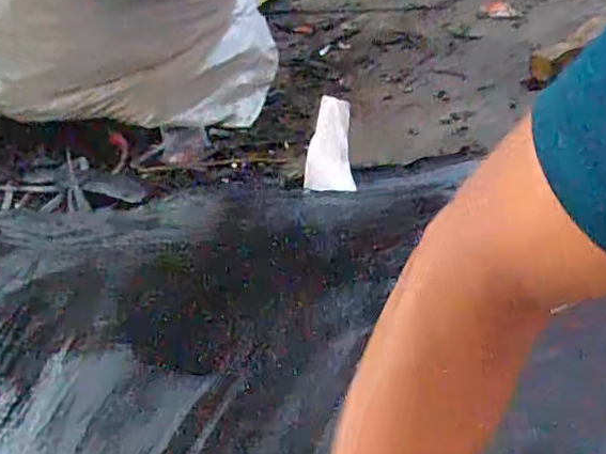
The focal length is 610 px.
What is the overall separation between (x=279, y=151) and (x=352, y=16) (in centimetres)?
53.0

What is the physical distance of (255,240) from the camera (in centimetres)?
78.9

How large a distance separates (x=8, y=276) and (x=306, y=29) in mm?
840

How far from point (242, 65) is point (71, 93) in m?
0.281

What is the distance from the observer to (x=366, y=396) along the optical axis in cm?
30.3

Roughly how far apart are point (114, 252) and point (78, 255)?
0.049 m

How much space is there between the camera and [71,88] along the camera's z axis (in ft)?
3.151

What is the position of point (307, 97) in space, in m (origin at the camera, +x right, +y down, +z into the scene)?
(0.008, -0.241, 1.140)

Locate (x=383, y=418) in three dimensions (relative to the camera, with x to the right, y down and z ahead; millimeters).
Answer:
(40, 95, 302)

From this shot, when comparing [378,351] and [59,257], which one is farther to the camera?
[59,257]

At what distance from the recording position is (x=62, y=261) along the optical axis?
2.558ft

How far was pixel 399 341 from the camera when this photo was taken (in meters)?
0.304

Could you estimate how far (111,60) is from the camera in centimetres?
90.3

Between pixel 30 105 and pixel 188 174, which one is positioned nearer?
pixel 188 174

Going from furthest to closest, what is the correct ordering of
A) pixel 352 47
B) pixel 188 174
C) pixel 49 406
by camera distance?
pixel 352 47 > pixel 188 174 > pixel 49 406

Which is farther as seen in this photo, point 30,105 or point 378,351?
point 30,105

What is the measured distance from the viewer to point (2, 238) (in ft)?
2.725

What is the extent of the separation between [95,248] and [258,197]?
0.220m

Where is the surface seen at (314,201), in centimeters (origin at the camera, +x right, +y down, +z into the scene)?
(1.6, -3.4, 82.4)

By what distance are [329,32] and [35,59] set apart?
2.029 ft

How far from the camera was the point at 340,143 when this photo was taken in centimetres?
93.5

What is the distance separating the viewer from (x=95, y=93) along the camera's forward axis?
969 millimetres

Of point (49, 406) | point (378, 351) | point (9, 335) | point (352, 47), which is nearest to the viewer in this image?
point (378, 351)
